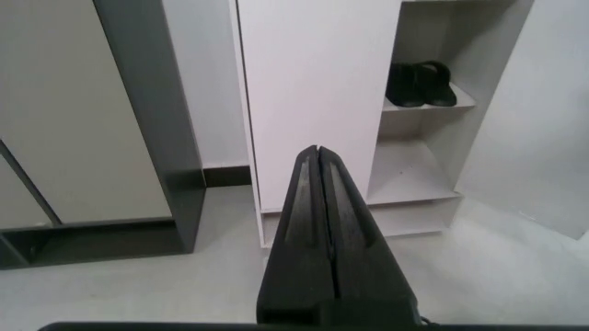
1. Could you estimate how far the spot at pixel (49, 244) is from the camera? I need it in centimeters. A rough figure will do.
Roughly 76 centimeters from the viewpoint.
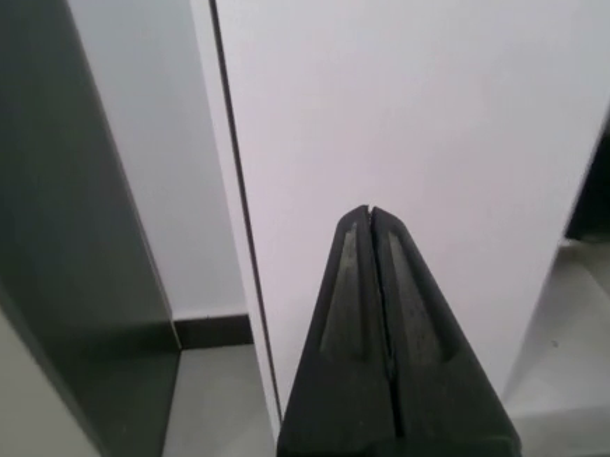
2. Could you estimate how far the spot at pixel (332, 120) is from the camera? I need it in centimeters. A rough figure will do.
Roughly 29 centimeters from the viewpoint.
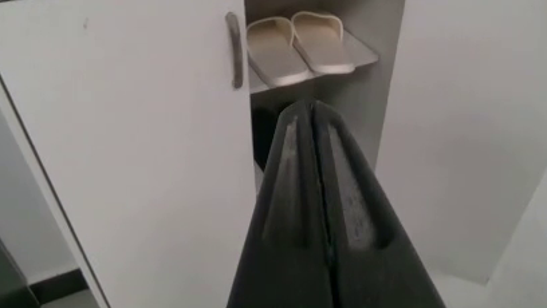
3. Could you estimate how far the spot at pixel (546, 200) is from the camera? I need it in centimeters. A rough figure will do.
Roughly 116 centimeters from the viewpoint.
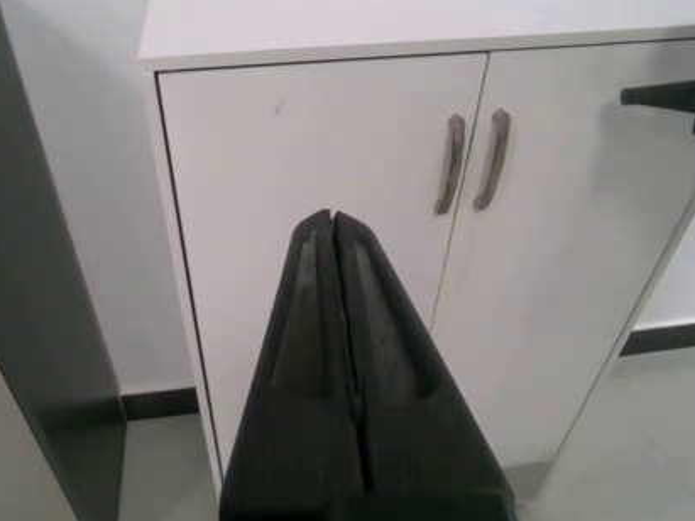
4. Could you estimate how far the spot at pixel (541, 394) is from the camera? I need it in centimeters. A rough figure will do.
Roughly 77 centimeters from the viewpoint.
